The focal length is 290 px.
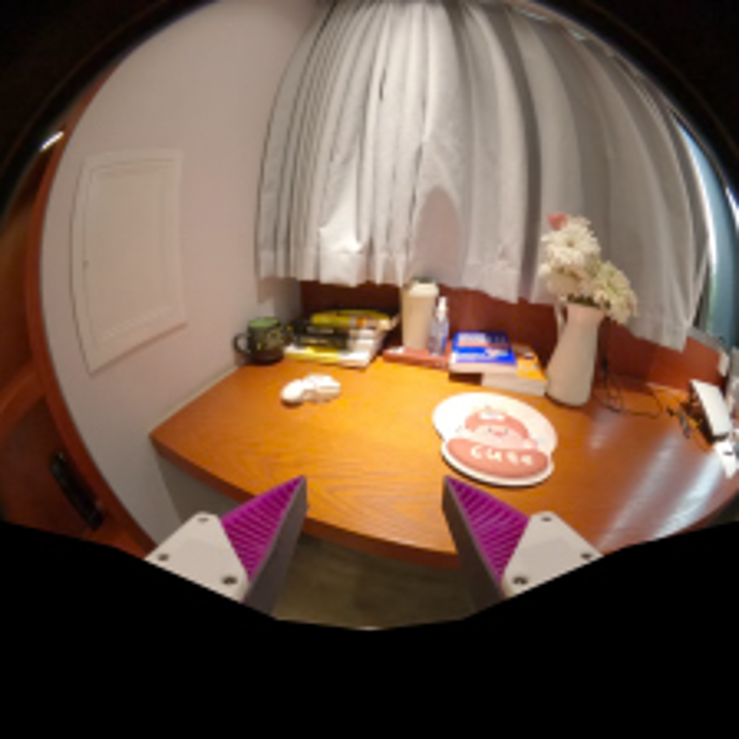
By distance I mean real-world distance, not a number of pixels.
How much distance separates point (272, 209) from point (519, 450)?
2.135 feet

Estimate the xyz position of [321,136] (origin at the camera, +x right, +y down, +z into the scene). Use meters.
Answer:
(-0.105, -0.505, 0.468)

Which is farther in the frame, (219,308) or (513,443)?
(219,308)

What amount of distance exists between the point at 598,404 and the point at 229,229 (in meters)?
0.821

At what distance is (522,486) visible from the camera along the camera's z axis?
288mm

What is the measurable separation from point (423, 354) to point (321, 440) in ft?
1.028

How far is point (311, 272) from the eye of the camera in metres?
0.584

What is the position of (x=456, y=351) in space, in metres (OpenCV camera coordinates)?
(0.183, -0.036, 0.589)

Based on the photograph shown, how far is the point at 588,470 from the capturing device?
29.4cm

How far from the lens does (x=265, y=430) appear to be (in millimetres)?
385

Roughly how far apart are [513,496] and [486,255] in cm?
48.6

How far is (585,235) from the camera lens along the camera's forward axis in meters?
0.378

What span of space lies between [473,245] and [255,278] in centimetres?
47.5

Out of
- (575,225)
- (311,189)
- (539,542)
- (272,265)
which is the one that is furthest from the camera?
(272,265)

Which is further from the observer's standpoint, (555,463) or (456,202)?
(456,202)

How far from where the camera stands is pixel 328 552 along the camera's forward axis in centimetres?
86.9

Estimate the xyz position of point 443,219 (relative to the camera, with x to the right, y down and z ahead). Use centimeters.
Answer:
(13.8, -27.9, 47.7)

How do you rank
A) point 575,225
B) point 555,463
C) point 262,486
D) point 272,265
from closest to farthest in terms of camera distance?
point 262,486 → point 555,463 → point 575,225 → point 272,265

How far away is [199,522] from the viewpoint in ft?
0.281

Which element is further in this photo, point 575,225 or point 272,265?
point 272,265

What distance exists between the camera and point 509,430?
0.380 meters

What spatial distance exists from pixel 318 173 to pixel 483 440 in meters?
0.595

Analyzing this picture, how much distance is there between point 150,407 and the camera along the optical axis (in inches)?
14.45
